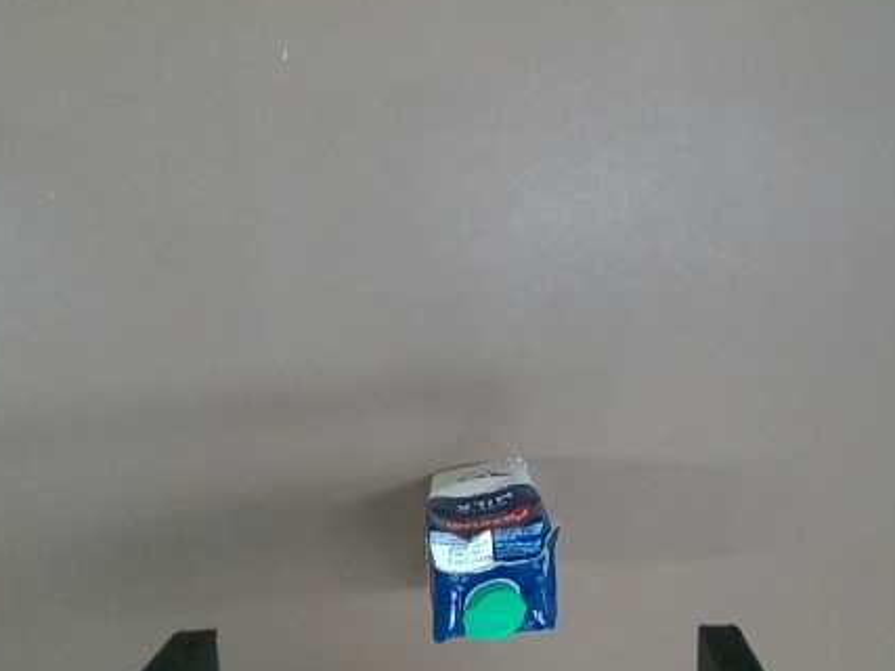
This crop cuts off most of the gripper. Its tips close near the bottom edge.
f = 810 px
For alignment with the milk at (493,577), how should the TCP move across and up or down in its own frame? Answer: Right 0.3cm; down 9.7cm.
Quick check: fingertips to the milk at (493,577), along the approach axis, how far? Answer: Approximately 26.4cm.
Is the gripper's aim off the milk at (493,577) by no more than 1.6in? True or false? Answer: False.
